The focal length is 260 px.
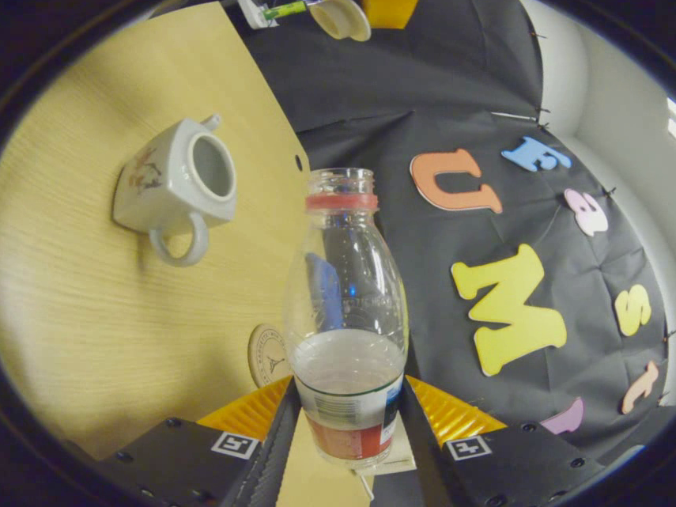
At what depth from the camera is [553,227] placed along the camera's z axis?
730 mm

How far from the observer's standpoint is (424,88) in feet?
3.129

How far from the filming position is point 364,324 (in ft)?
0.331

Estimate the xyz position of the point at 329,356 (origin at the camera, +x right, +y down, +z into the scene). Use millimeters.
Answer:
(-4, 50, 102)

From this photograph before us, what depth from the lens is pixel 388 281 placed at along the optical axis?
108 millimetres

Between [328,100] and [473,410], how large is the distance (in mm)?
1245

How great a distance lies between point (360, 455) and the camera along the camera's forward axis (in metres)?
0.114

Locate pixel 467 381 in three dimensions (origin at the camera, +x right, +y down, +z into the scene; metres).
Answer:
(0.350, 0.393, 0.545)

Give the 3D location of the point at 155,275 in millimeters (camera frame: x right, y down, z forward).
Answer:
(-149, 17, 167)

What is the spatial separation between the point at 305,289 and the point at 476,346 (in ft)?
2.242

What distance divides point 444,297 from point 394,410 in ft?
2.074

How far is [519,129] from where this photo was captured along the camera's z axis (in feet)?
3.543

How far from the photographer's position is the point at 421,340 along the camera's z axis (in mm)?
632

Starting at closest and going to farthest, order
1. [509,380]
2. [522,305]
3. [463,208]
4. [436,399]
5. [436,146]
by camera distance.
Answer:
[436,399], [509,380], [522,305], [463,208], [436,146]

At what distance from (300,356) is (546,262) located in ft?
3.039

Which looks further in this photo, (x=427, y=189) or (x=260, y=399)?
(x=427, y=189)

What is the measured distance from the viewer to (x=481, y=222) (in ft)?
2.592

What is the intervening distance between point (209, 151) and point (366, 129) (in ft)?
3.618

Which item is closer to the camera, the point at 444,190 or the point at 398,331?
the point at 398,331

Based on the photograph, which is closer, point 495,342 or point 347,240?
point 347,240

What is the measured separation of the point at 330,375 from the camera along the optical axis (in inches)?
4.01

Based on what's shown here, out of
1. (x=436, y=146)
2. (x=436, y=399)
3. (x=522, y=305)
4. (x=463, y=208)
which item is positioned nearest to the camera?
(x=436, y=399)

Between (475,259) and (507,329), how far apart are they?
0.890ft
